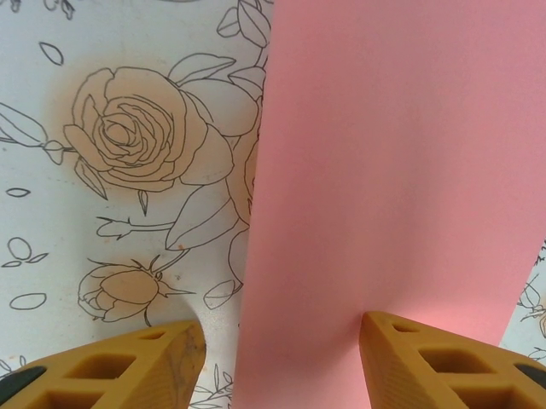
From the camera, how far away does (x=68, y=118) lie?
2.68 inches

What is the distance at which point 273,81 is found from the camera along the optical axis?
7.2 cm

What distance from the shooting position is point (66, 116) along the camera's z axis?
68 mm

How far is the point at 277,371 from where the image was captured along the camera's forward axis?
0.324 ft

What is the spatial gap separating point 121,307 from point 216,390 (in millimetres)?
39

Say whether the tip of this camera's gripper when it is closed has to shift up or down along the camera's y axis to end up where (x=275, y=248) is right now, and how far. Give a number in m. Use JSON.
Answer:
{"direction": "up", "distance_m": 0.024}

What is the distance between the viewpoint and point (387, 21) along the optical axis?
71 millimetres

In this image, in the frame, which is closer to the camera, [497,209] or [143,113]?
[143,113]

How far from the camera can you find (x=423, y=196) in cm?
8.6

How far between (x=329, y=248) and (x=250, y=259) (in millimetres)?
20

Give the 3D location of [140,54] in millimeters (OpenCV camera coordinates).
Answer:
(-26, -30, 66)

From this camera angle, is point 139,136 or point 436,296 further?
point 436,296

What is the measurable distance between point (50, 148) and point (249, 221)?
0.046m

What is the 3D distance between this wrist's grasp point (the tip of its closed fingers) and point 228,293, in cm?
1.8

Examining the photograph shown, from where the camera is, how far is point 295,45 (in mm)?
70

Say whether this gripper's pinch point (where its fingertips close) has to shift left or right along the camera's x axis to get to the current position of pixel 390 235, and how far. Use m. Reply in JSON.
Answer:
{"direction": "right", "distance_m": 0.030}

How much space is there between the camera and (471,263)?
96 millimetres

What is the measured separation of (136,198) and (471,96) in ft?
0.270

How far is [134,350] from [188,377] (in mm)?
23

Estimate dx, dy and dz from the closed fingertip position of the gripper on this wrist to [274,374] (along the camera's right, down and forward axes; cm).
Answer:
(0.0, 1.6, 0.6)

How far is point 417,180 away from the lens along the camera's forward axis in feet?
0.276

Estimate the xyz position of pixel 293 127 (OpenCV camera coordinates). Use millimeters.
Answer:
(5, -17, 75)

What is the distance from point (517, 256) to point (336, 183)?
0.209 ft

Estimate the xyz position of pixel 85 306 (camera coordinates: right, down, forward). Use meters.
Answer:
(-0.046, 0.025, 0.083)
